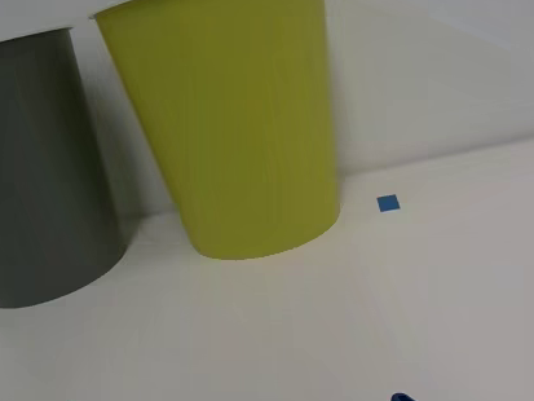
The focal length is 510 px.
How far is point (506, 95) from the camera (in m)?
0.55
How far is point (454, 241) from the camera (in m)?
0.41
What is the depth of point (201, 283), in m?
0.45
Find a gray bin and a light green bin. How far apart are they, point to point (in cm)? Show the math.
Gray bin: at (23, 173), depth ≈ 44.0 cm
Light green bin: at (234, 110), depth ≈ 40.5 cm
Difference across the image ≈ 18.9 cm
Depth difference = 44.0 - 40.5 = 3.5 cm
Straight-line distance = sqrt(difference across the image^2 + depth difference^2) = sqrt(18.9^2 + 3.5^2) = 19.2 cm
